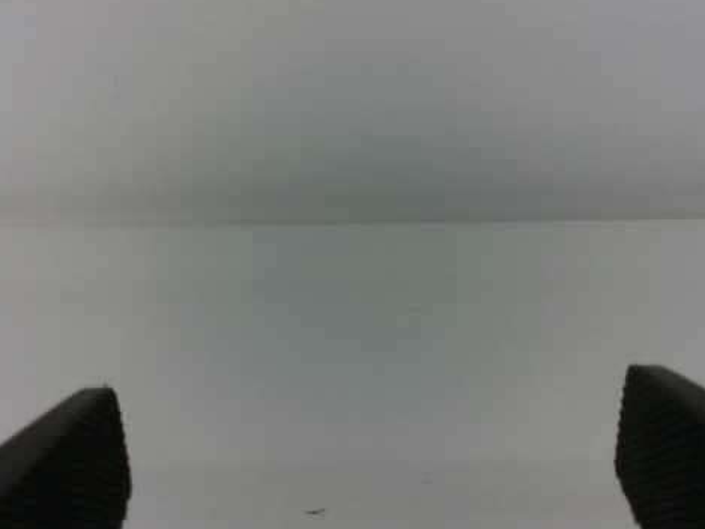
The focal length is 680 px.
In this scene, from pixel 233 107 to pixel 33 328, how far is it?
0.27m

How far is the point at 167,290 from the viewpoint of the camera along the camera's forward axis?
515 millimetres

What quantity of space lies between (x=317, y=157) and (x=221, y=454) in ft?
1.15

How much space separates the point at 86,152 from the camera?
63.5 centimetres

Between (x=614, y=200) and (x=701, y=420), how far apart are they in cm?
62.6

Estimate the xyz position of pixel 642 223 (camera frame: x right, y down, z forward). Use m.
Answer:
(0.262, -0.037, 0.623)

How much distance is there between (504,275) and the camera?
540 millimetres

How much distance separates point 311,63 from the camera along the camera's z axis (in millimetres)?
604

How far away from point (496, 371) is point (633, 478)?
0.32 metres

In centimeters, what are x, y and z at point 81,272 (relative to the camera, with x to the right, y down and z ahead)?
(-21.5, 0.7, 53.6)

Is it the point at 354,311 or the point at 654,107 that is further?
the point at 654,107

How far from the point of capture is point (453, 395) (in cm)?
41.2

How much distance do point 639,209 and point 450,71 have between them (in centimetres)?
24.2

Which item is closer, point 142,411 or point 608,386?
point 142,411

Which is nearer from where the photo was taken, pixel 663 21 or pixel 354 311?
pixel 354 311

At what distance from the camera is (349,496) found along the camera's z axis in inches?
13.50

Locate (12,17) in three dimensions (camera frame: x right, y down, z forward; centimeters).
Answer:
(-29.0, -21.1, 57.6)

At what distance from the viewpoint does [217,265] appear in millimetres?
549

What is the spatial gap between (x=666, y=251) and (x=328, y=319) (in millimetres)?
298

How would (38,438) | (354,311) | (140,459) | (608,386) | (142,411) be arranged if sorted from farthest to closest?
(354,311), (608,386), (142,411), (140,459), (38,438)

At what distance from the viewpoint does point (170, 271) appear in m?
0.54

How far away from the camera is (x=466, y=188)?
2.186 feet

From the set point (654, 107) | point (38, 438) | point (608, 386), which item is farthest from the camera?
point (654, 107)
